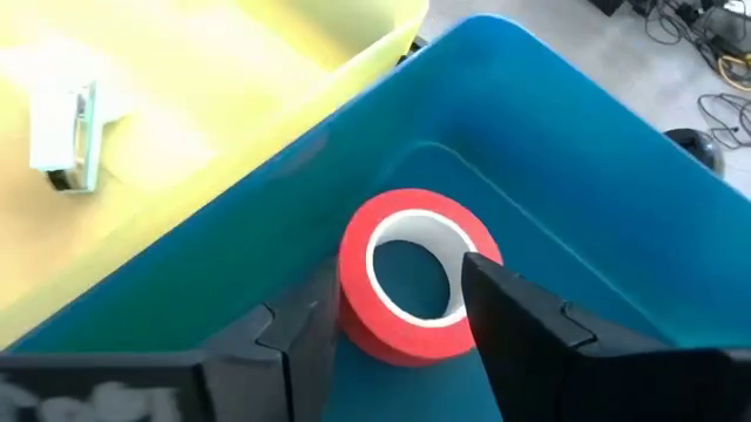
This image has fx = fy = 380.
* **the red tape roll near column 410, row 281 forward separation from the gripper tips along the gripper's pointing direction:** 38 millimeters
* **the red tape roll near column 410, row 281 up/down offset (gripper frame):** down 25 millimeters
